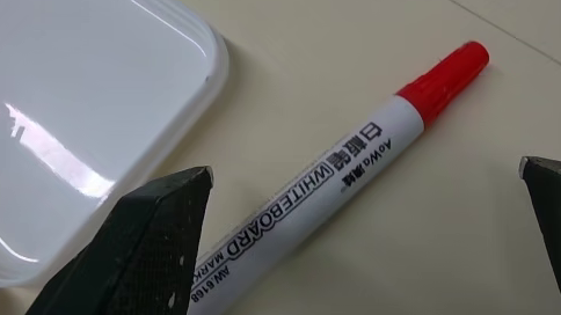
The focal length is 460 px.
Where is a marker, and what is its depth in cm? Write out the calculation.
Location: (339, 174)
Opposite edges: (305, 171), (339, 207)
Span in the image = sqrt((339 - 305)^2 + (207 - 171)^2) = 50 px
Physical span: about 1.3 cm
Depth = focal length * physical span / span in the image = 460 * 1.3 / 50 = 12.0 cm
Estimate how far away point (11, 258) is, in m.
0.13
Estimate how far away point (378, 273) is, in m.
0.12
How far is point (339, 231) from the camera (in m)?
0.12
